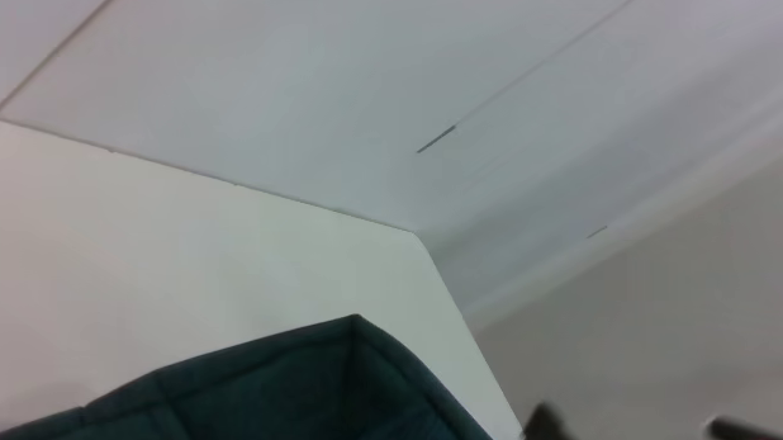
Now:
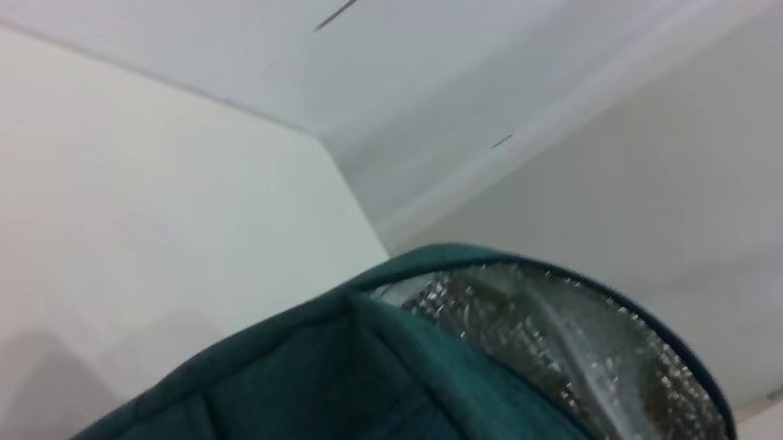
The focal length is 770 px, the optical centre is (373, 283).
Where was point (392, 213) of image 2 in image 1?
[482, 296]
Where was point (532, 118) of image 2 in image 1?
[624, 215]
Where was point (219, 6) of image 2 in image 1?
[336, 139]
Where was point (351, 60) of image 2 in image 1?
[447, 173]
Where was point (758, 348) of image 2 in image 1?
out of view
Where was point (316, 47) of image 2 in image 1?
[415, 165]
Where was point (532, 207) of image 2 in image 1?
[623, 297]
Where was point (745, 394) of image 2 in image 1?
out of view
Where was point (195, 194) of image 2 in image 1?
[304, 292]
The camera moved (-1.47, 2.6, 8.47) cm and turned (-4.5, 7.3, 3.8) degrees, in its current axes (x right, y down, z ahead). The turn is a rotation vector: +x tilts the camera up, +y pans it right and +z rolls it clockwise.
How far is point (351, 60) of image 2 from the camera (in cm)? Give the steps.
Match in image 1: (447, 173)
Lens distortion: small
With the camera's turn undone = (447, 173) rotated by (4.5, -7.3, -3.8) degrees = (339, 109)
Shift in y = 109 − 60 = 49 px
Pixels from centre = 109 − 283 = -174 px
Depth = (focal length × move down − pixels from centre × move ahead) / shift = (770 × 2.6 − (-174) × 8.47) / 49 = (2002 − (-1473.78)) / 49 = 3475.78 / 49 = 70.9 cm
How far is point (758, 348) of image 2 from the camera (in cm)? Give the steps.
Match in image 1: out of view, so can't triangulate
Depth ≈ 147.6 cm
